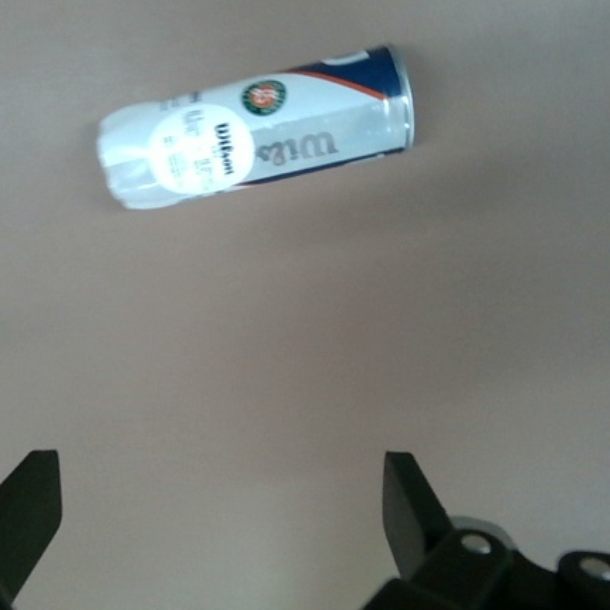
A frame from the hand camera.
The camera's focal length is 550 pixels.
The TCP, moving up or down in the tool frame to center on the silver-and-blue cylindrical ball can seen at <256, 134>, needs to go 0.138 m up.
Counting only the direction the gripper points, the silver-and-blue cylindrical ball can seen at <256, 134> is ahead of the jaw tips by 0.211 m.
